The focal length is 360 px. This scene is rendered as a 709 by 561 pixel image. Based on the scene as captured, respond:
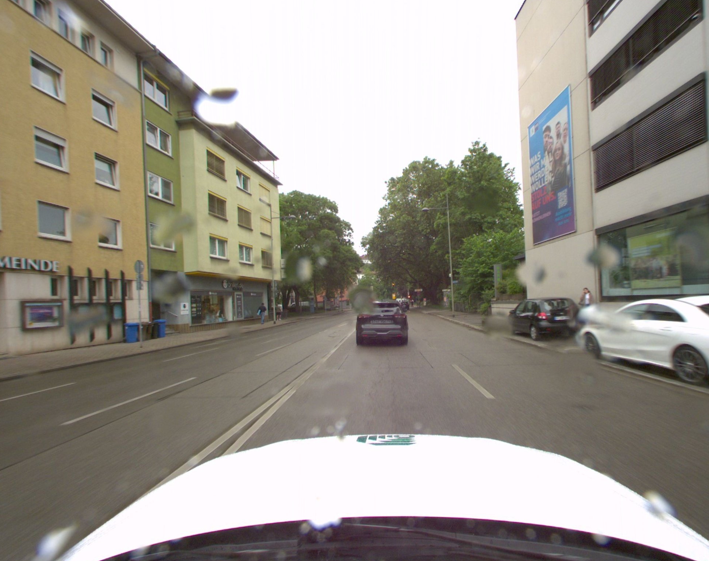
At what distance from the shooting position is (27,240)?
580 inches

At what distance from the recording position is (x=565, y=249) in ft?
55.1

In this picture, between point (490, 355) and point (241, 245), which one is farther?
point (241, 245)

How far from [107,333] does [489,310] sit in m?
24.2

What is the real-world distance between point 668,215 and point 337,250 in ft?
126

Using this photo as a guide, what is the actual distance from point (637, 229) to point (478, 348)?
9063 millimetres

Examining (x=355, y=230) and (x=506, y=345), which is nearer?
(x=506, y=345)

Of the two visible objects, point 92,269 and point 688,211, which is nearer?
point 688,211

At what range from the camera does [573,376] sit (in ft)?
20.9

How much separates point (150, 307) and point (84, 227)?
5.08 meters

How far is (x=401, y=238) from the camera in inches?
1965

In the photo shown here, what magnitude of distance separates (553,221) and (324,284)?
5260 centimetres

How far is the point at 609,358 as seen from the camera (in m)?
7.65

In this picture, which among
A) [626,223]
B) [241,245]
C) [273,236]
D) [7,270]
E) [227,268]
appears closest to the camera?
[626,223]

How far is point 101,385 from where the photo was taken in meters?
7.90

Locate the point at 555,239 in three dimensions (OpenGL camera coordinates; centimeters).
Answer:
(1036, 207, -1762)

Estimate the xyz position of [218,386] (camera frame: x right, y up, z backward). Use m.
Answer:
(-2.53, -1.97, -6.79)

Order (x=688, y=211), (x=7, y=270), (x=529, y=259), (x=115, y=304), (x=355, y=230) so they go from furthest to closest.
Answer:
(x=355, y=230), (x=529, y=259), (x=115, y=304), (x=7, y=270), (x=688, y=211)

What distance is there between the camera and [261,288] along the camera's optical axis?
108 ft

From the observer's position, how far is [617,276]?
14.3 meters

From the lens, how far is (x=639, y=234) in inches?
582

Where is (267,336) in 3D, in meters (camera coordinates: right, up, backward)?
(-4.33, -2.82, -18.24)

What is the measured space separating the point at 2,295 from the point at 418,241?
44.0m
